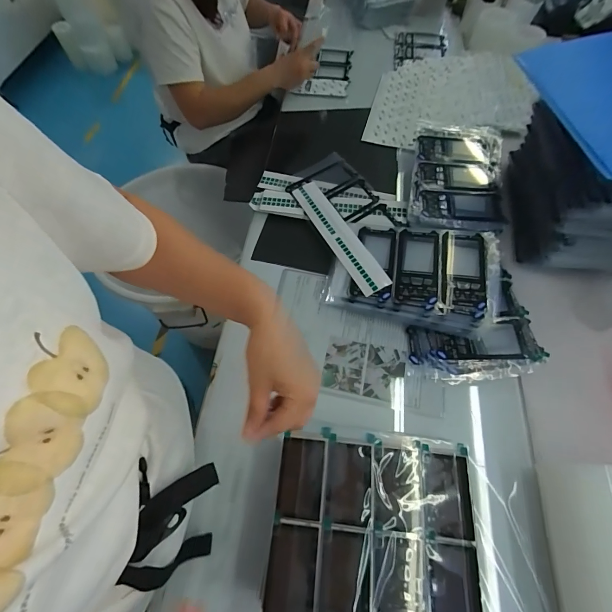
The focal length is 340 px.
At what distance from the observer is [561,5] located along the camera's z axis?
960 mm

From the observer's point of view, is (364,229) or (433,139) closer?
(364,229)

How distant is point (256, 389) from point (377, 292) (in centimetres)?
31.6

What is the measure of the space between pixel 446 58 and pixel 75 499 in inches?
47.12

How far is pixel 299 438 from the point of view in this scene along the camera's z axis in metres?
0.432

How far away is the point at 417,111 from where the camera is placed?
84.3 centimetres

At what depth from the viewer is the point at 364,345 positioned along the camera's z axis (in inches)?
23.12

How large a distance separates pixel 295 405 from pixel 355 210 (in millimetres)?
490

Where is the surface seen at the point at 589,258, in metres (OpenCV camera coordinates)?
(0.486, -0.082, 0.584)

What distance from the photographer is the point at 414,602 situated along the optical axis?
357 mm

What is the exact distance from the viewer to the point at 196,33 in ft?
2.785

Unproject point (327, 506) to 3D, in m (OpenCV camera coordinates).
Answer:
(0.025, 0.229, 0.396)

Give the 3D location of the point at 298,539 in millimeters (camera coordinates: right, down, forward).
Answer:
(-8, 258, 383)

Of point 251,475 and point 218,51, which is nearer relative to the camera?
point 251,475

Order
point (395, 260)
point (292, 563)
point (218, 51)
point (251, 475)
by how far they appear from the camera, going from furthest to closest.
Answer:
1. point (218, 51)
2. point (395, 260)
3. point (251, 475)
4. point (292, 563)

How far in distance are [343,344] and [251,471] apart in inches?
9.78

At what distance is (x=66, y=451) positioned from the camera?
0.193m

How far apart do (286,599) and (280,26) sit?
1350 mm

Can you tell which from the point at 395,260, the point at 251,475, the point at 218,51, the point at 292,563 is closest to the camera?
the point at 292,563

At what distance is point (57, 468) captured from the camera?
189mm

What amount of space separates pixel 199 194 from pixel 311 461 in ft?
3.431

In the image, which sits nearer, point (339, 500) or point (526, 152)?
point (339, 500)

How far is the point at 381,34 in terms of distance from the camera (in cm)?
108.9
